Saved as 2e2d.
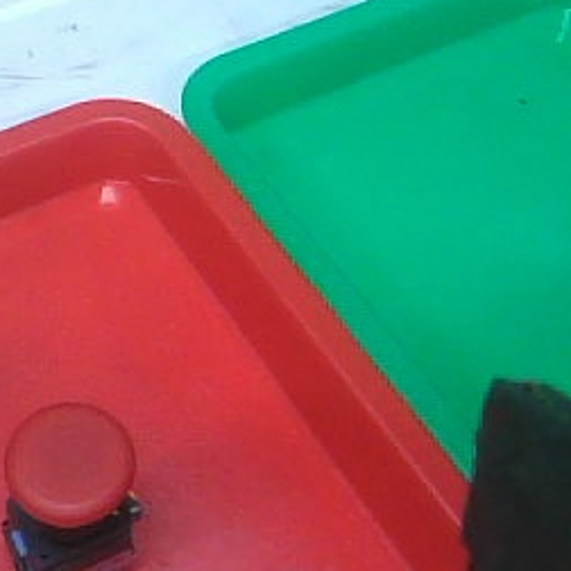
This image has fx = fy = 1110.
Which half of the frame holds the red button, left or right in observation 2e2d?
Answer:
left
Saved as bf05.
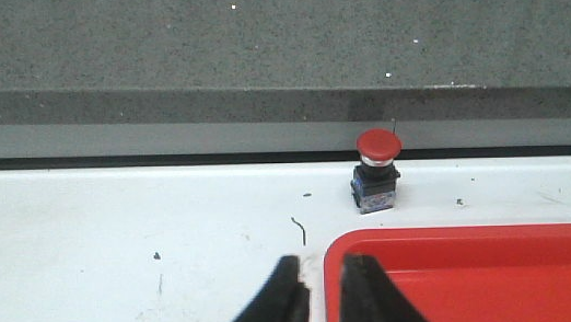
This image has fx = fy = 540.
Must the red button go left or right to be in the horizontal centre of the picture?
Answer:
left
